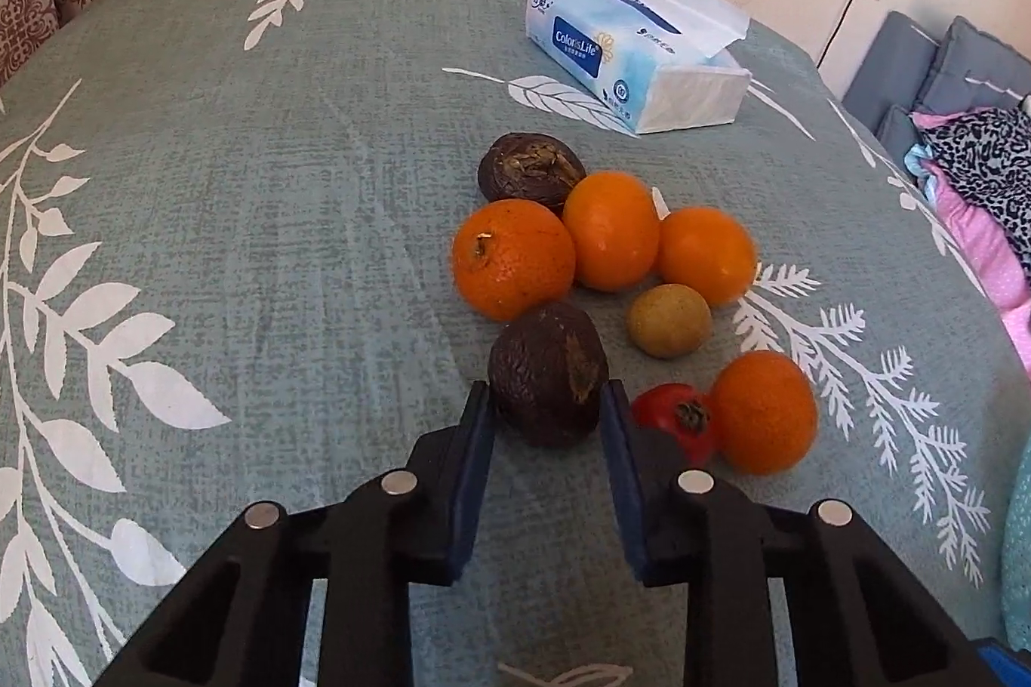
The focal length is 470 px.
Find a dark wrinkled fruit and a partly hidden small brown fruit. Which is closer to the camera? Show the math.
Dark wrinkled fruit: at (549, 371), depth ≈ 11.3 cm
Partly hidden small brown fruit: at (666, 317), depth ≈ 14.6 cm
Comparison: 11.3 < 14.6
Closer to the camera: dark wrinkled fruit
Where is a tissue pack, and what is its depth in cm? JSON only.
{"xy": [625, 41], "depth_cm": 21.8}
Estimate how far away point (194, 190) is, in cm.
14.8
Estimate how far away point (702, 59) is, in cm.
22.1
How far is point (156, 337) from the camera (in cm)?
11.2
